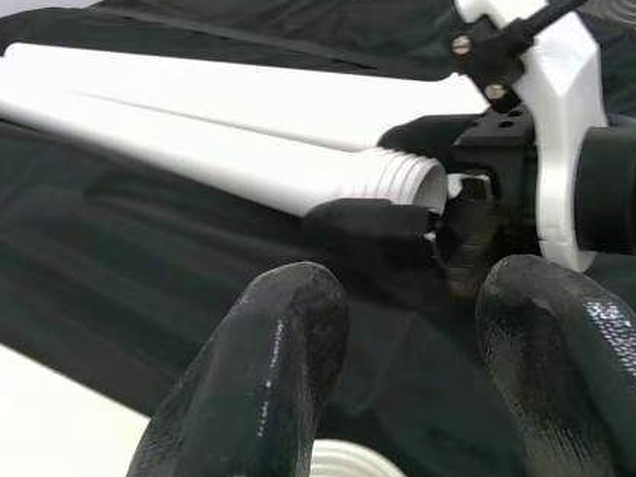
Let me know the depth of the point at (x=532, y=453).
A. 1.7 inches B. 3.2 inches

B.

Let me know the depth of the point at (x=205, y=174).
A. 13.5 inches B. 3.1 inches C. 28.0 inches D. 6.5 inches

A.

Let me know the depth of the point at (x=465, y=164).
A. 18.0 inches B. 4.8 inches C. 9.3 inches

C.

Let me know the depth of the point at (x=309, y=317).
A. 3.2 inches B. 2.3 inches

A.

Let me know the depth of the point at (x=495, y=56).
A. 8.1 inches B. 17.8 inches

A.

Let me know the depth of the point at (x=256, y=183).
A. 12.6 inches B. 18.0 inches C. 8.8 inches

A.

